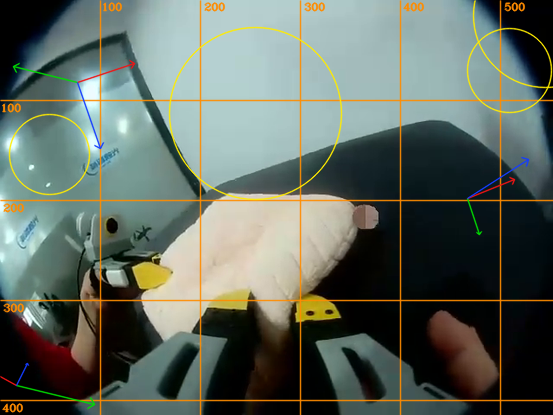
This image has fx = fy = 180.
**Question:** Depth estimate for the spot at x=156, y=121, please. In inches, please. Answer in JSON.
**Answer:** {"value_in": 34.5}

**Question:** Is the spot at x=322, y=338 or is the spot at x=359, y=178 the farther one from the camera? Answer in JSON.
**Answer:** {"value": "spot at x=359, y=178"}

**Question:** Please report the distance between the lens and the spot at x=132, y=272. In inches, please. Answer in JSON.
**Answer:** {"value_in": 5.9}

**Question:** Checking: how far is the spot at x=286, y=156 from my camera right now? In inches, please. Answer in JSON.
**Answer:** {"value_in": 27.4}

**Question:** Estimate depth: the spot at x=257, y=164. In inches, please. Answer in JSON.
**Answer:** {"value_in": 31.2}

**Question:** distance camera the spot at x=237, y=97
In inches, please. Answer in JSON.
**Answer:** {"value_in": 24.2}

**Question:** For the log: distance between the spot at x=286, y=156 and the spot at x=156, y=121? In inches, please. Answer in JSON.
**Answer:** {"value_in": 34.6}

